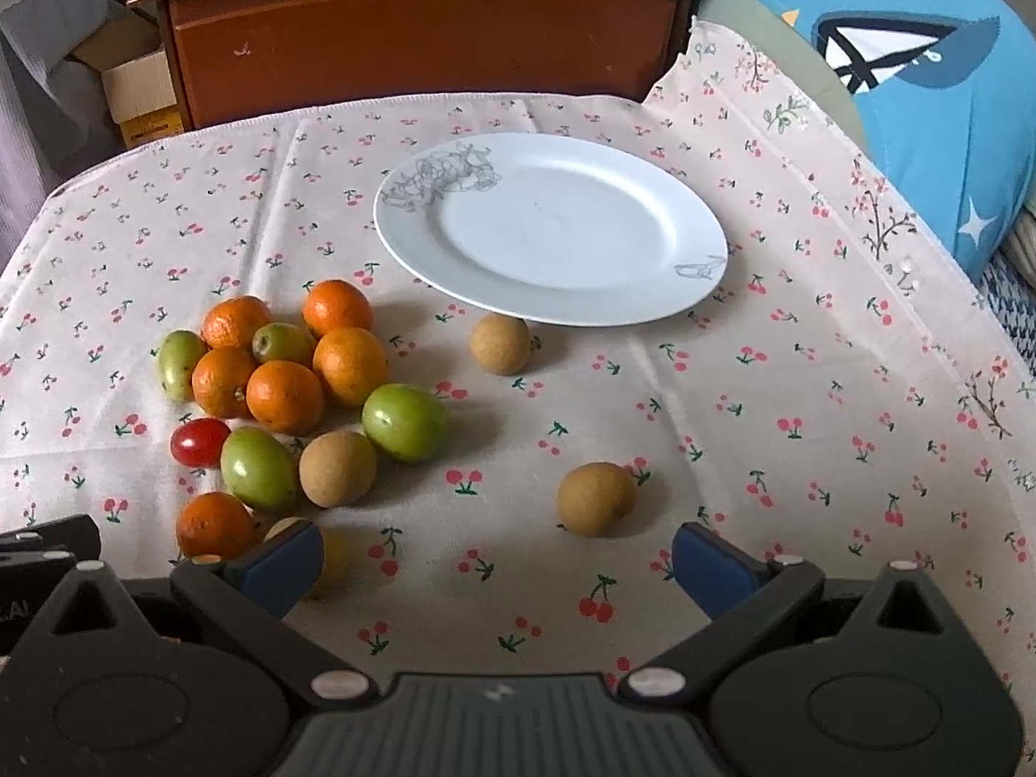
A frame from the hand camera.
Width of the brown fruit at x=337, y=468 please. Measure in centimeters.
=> Close to 3.1 cm.
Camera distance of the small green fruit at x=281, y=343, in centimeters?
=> It's 21.5 cm away.
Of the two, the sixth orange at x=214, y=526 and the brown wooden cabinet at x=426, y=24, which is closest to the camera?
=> The sixth orange.
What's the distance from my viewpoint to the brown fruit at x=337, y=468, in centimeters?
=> Somewhere near 18.5 cm.
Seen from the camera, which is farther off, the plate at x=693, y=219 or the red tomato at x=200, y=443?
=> The plate is the more distant one.
